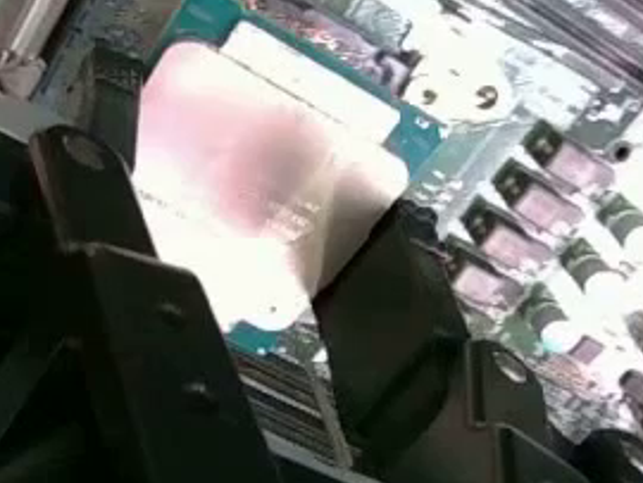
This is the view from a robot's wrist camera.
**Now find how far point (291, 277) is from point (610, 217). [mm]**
Straight line: 85 millimetres.

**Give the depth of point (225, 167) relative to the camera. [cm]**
Looks like 14 centimetres.

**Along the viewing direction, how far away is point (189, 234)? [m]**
Looks like 0.15 metres.

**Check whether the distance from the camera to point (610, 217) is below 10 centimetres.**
Nope.

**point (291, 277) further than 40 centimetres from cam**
Nope.

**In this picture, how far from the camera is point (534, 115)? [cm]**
The depth is 20 centimetres.

